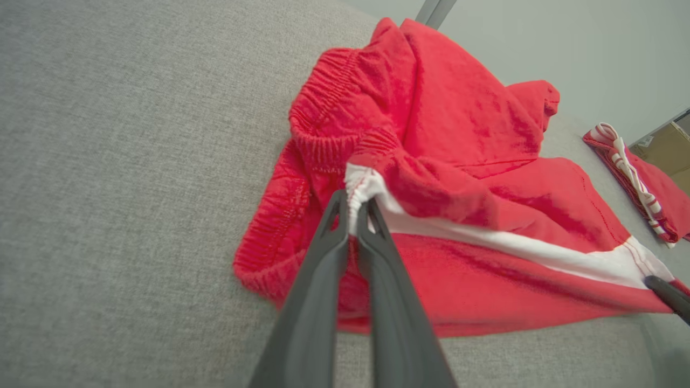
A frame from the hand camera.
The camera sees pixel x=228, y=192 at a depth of 0.118 metres.
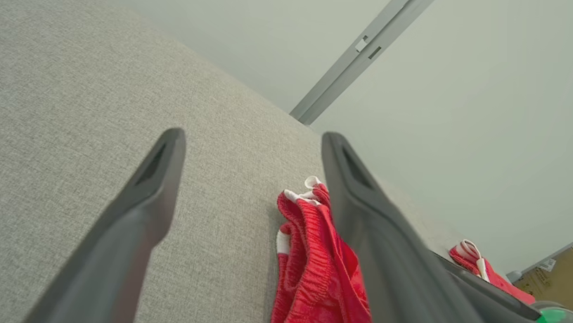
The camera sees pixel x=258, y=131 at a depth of 0.387 metres.
